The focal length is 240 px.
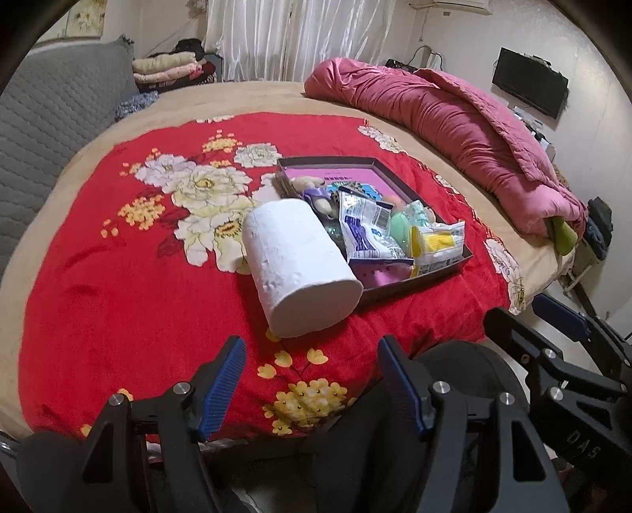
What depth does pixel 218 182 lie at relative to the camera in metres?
0.389

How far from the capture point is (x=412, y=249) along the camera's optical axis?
10.91 inches

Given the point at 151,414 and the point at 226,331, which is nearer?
the point at 151,414

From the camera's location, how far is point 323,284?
0.619 ft

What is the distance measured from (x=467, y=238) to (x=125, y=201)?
0.631 meters

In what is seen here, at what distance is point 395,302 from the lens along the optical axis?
270 mm

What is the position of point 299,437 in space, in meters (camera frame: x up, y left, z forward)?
(-0.175, 0.016, 0.221)

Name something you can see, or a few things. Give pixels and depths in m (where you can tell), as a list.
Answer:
- plush toy (308, 183): 0.308 m
- rolled pink quilt (454, 122): 0.598 m
- grey quilted headboard (43, 126)
- wall TV (529, 88)
- white paper roll (296, 268): 0.194 m
- red floral blanket (138, 284): 0.239 m

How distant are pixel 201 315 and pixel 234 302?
39mm

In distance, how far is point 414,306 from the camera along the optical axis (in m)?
0.265

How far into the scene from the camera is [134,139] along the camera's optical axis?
0.474m

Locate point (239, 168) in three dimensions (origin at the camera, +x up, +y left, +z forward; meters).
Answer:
(0.212, 0.147, 0.430)

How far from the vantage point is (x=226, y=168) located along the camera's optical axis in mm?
428

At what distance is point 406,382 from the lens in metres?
0.079

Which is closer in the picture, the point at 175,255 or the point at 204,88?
the point at 175,255

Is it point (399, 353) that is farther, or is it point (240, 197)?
point (240, 197)

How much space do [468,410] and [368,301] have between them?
0.202 m

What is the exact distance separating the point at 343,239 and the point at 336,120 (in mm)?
645
